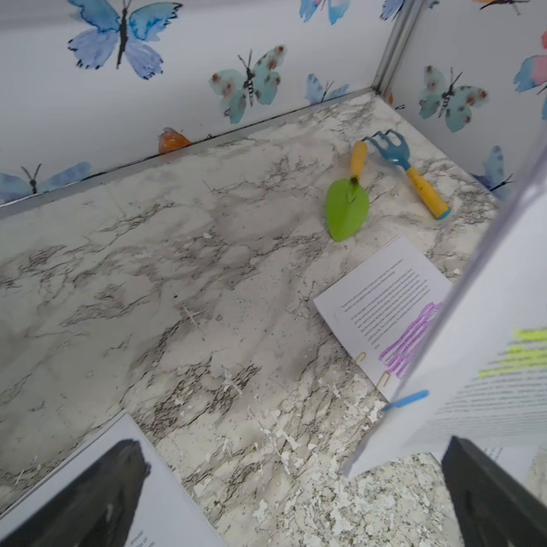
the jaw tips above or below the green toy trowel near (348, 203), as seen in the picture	below
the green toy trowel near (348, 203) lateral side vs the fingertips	right
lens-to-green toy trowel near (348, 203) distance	47cm
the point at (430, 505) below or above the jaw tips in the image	below
